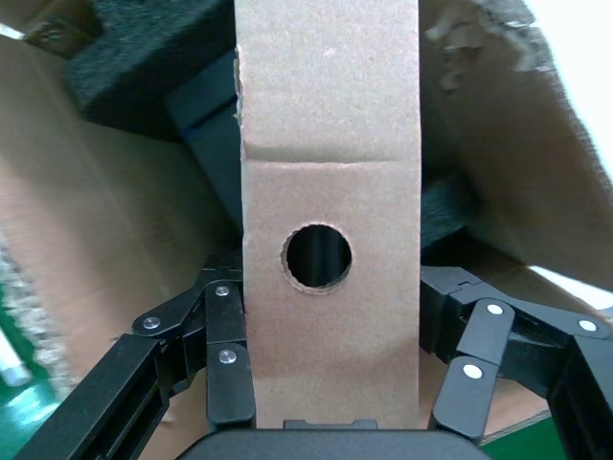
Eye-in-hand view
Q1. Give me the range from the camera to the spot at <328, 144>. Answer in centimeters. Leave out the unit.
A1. 12.2

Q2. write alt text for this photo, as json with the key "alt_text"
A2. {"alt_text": "A black robotic gripper on either side of a strip of cardboard with a round hole, above an open cardboard box holding dark foam."}

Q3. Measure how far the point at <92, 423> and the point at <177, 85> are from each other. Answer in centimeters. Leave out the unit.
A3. 38.9

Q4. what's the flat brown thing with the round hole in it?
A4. it's a piece of cardboard.

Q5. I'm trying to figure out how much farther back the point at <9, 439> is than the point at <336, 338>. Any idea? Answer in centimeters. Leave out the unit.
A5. 110.2

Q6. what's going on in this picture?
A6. a black two-fingered gripper has its fingers on either side of a cardboard strip with a round hole, with an open cardboard box and dark foam pieces behind it.

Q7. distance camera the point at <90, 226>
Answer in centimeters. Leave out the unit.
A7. 31.1

